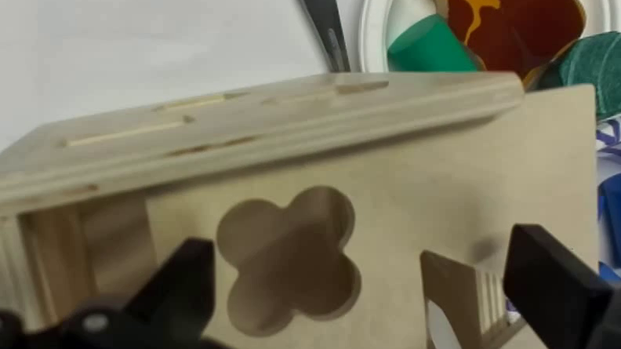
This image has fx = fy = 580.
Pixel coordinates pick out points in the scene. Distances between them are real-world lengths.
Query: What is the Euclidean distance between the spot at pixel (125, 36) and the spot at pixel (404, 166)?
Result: About 14.9 centimeters.
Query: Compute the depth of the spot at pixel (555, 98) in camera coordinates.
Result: About 17.7 centimeters.
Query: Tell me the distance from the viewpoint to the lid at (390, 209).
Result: About 17.2 centimeters.
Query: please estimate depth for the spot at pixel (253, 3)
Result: About 26.9 centimeters.
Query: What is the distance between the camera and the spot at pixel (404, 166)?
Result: About 17.0 centimeters.
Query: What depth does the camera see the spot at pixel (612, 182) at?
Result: About 36.1 centimeters.
